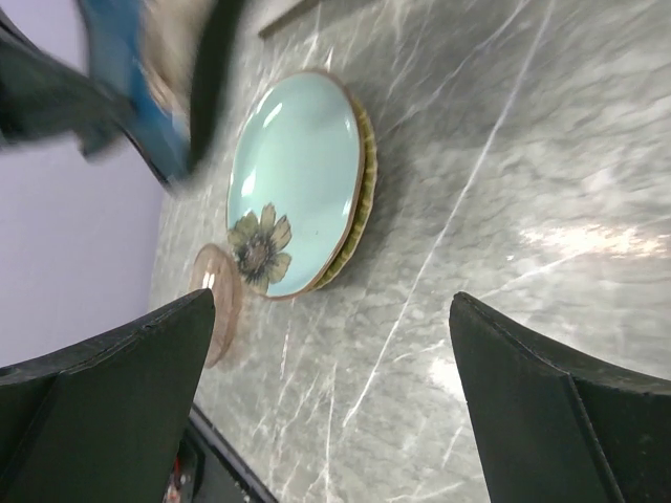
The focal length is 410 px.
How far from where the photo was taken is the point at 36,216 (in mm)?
695

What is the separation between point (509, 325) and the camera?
10.7 centimetres

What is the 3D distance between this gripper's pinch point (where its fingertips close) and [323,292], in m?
0.213

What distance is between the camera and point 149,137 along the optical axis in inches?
9.40

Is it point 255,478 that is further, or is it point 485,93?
point 255,478

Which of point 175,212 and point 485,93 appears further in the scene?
point 175,212

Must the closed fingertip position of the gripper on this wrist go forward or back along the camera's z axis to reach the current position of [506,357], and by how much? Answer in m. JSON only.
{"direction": "back", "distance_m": 0.054}

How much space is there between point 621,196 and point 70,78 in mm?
329

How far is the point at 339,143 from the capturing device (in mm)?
322

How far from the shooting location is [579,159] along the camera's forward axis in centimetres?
20.8

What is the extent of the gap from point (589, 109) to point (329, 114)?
7.43 inches

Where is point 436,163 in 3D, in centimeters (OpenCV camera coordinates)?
(6.3, -5.8, 27.9)

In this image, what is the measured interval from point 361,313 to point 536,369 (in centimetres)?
24.2

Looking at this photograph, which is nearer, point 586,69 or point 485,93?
point 586,69

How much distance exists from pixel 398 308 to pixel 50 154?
2.324ft

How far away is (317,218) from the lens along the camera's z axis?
0.339 meters

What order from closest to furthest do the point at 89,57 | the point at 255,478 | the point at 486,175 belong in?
1. the point at 486,175
2. the point at 89,57
3. the point at 255,478

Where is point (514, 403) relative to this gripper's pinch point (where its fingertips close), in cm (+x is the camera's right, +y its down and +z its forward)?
(4.4, 1.6, -5.8)

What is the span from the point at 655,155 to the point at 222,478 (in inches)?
19.69

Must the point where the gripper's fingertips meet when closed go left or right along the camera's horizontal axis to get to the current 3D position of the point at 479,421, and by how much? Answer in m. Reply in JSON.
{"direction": "right", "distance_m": 0.044}

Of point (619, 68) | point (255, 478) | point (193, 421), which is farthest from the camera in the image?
point (193, 421)

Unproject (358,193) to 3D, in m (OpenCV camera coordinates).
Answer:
(0.010, -0.039, 0.288)

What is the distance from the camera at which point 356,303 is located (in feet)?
1.068

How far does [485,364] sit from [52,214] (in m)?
0.814

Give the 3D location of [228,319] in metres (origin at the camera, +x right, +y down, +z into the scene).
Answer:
(-0.141, 0.085, 0.501)

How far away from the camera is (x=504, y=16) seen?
0.250 m

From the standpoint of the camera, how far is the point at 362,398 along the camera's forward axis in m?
0.308
